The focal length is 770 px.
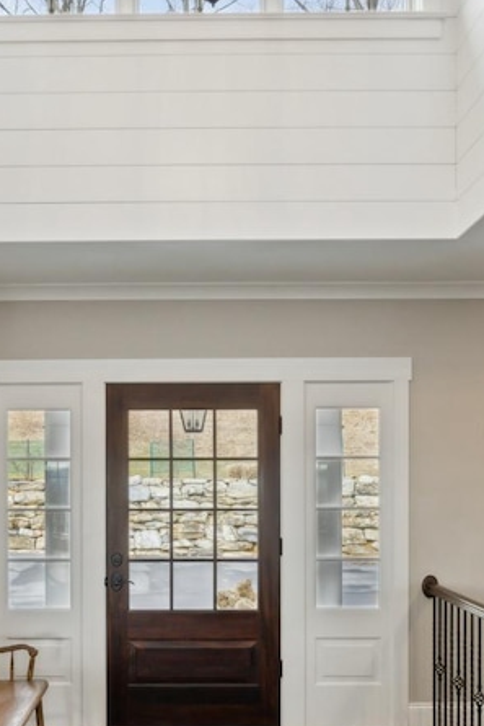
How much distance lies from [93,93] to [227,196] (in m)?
0.80

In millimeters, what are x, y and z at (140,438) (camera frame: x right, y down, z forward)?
(-600, 453, 4518)

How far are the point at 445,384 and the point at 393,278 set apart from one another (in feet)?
2.29

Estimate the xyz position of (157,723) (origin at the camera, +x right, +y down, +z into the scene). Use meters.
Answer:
(-0.49, 2.12, 4.26)

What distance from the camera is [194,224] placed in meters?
3.82

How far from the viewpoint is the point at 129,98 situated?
389 cm

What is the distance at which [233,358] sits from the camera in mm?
4608

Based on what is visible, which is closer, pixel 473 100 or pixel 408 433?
pixel 473 100

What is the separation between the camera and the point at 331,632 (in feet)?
14.5

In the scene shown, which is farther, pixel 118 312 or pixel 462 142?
pixel 118 312

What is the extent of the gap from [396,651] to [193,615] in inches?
47.8

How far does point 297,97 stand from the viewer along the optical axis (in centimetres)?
395

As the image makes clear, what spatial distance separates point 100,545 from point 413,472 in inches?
74.2

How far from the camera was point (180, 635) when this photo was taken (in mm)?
4345

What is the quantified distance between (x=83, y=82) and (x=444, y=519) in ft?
9.99

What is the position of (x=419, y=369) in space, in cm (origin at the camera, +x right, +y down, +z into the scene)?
(103, 7, 470)

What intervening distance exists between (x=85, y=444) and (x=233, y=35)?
2233mm

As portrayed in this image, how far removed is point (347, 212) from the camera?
12.8 feet

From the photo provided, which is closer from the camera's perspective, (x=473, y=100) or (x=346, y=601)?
(x=473, y=100)

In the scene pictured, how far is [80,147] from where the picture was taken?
3.84 m

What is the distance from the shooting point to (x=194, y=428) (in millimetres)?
4552
